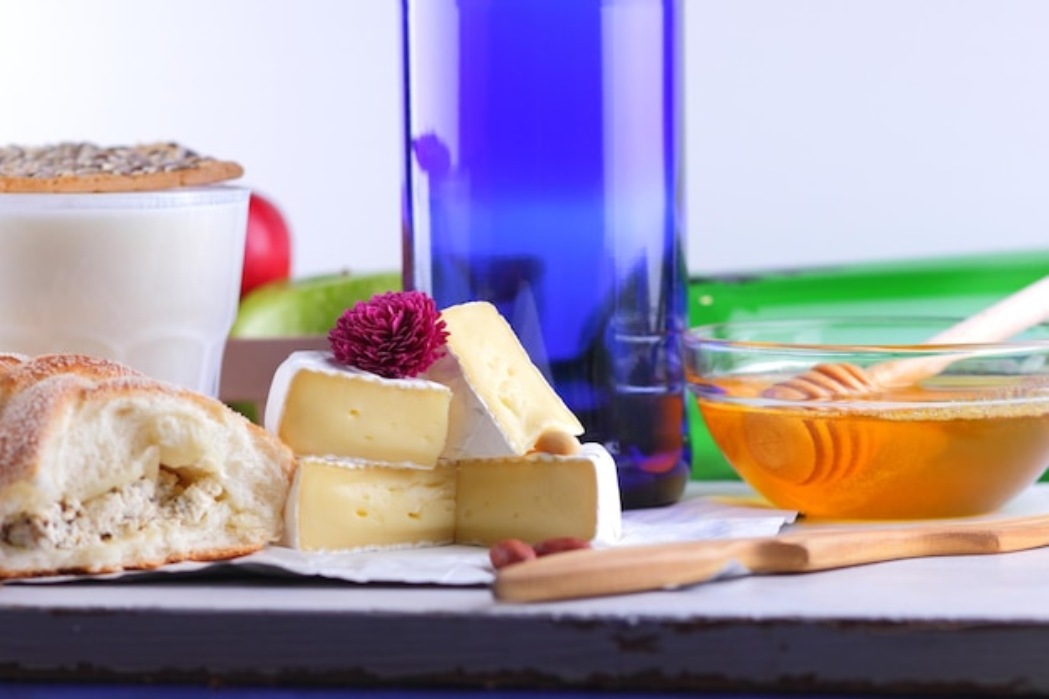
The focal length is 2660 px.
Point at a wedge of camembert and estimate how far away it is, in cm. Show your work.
Pixel: (356, 413)
Endpoints: (268, 394), (448, 429)
Size in pixels = √((448 - 268)² + (429 - 394)²) = 183 px
True size ≈ 4.4 cm
Depth = focal length × true size / size in pixels = 2660 × 4.4 / 183 = 64.0 cm
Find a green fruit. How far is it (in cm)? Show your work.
Pixel: (307, 304)
Endpoints: (233, 324), (399, 277)
Size in pixels = √((399 - 233)² + (324 - 277)²) = 173 px
True size ≈ 6.0 cm
Depth = focal length × true size / size in pixels = 2660 × 6.0 / 173 = 92.3 cm
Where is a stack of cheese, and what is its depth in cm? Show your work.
Pixel: (439, 450)
Endpoints: (265, 423), (614, 463)
Size in pixels = √((614 - 265)² + (463 - 423)²) = 351 px
True size ≈ 8.5 cm
Depth = focal length × true size / size in pixels = 2660 × 8.5 / 351 = 64.4 cm
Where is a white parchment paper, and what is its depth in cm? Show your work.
Pixel: (475, 560)
Endpoints: (12, 580), (790, 513)
Size in pixels = √((790 - 12)² + (580 - 513)²) = 781 px
True size ≈ 18.6 cm
Depth = focal length × true size / size in pixels = 2660 × 18.6 / 781 = 63.3 cm
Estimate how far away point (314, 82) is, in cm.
127.8
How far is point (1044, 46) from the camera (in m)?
1.195
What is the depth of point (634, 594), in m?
0.592
